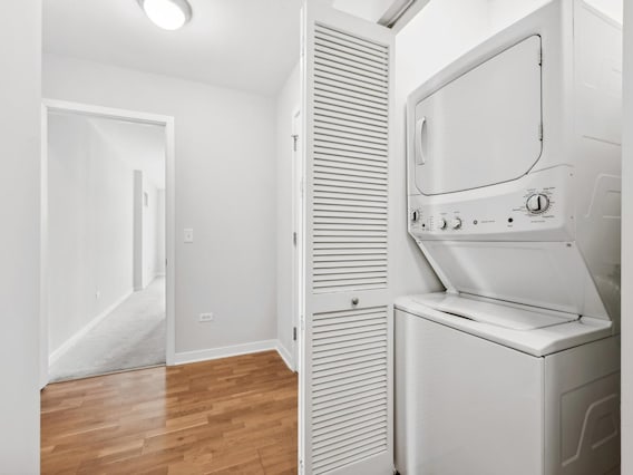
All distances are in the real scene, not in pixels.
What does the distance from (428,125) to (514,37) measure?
43 centimetres

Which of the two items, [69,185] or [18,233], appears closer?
[18,233]

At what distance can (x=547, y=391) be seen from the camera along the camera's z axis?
81cm

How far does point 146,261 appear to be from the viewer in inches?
269

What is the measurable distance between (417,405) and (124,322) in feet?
13.2

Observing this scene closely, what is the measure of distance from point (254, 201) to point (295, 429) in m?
2.10

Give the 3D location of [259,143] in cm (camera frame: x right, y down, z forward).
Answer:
(-61, -101, 300)

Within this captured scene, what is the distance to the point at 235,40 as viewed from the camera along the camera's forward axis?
2.18 m

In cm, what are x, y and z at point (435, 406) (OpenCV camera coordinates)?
(50, 70, 117)

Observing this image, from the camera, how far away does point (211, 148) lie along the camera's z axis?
9.23ft

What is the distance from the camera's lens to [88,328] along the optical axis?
3.46 metres

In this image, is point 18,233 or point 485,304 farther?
point 485,304

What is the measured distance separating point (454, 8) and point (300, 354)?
2.07 m

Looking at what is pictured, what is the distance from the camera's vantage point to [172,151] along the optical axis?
2.64 meters

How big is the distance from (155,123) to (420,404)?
118 inches

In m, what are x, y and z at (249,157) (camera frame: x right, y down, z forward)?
(-0.71, -0.84, 2.97)

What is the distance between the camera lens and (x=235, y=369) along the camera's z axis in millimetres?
2570

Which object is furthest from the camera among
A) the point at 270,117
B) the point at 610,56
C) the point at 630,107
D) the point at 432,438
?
the point at 270,117

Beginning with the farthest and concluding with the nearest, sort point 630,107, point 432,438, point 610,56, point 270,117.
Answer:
point 270,117
point 432,438
point 610,56
point 630,107

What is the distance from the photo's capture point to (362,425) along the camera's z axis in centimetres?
130

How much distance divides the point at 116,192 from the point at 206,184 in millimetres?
2919

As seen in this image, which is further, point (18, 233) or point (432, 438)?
point (432, 438)

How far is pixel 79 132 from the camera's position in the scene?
3239 millimetres
